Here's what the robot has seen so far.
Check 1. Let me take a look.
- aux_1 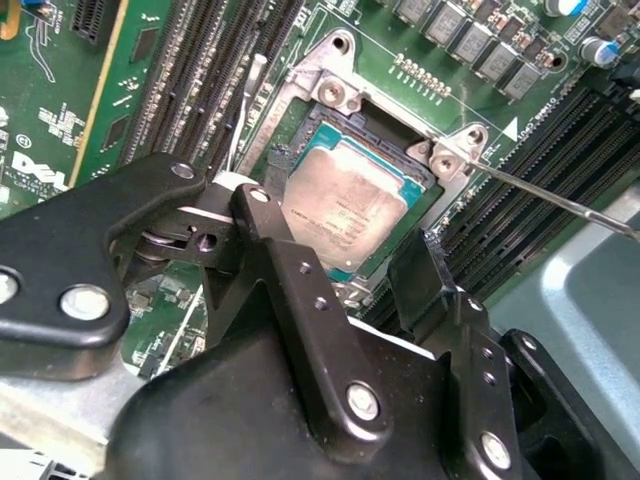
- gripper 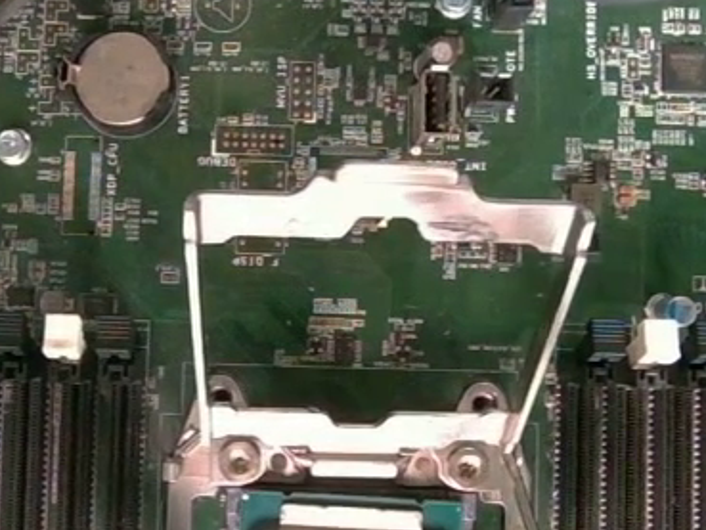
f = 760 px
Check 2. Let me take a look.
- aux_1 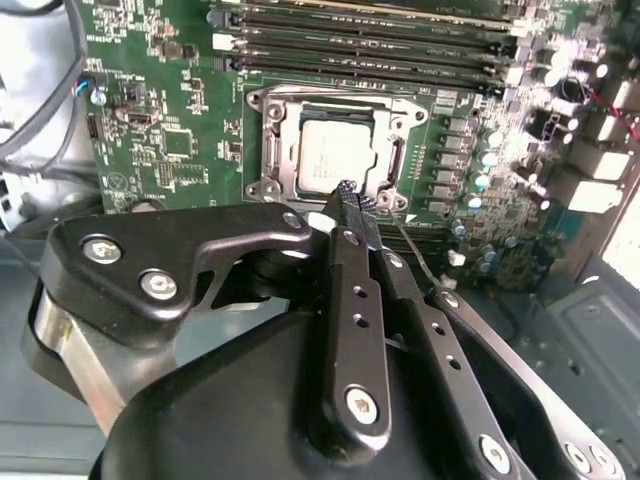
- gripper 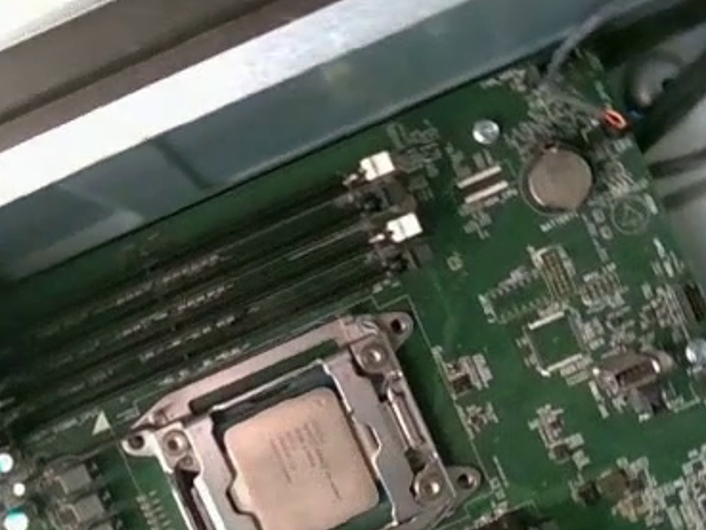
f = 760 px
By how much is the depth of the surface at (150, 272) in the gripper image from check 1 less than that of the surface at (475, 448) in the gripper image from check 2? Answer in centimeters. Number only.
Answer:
9.5
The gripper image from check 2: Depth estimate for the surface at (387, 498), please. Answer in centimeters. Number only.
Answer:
24.5
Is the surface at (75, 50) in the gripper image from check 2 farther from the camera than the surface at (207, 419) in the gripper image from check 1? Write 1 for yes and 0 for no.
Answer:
0
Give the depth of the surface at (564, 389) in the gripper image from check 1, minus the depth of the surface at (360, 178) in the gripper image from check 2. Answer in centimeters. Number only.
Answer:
-7.4
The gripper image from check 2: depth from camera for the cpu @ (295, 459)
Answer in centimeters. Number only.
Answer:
24.0
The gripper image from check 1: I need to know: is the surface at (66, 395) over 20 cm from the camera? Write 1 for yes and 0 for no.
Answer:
0
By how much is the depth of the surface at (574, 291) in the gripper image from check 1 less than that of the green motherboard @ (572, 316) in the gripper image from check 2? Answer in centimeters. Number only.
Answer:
8.6
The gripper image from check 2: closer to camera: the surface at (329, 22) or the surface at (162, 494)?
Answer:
surface at (329, 22)
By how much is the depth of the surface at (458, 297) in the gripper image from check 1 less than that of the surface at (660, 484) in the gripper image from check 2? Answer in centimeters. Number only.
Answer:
9.4
